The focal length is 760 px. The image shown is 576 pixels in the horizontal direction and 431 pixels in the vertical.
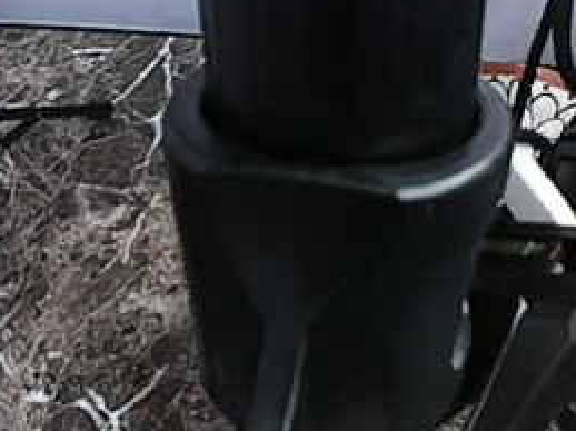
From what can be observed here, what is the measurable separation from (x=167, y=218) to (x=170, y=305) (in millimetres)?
77

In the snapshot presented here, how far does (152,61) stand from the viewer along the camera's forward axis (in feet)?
2.19

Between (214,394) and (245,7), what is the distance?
0.05 metres

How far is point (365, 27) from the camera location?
0.07 meters

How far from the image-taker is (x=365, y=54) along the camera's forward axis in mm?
72

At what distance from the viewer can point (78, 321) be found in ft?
1.51

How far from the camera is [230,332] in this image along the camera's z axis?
0.09 metres

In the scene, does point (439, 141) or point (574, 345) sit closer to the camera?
point (439, 141)

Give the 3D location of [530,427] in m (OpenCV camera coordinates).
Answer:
(0.056, 0.049, 0.165)

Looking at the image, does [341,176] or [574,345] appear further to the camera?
[574,345]

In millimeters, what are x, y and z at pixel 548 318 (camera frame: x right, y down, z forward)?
(60, 24, 169)

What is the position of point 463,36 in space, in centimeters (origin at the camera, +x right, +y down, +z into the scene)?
(1.8, -1.8, 7.5)

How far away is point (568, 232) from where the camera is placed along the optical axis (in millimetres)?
190

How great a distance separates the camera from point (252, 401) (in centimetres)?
8.7

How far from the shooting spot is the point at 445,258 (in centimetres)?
8.4

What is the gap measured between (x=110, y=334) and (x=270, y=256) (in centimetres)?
39.1

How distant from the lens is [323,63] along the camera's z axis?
73 mm

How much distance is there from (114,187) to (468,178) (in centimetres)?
49.2

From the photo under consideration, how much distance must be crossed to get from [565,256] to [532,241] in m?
0.01
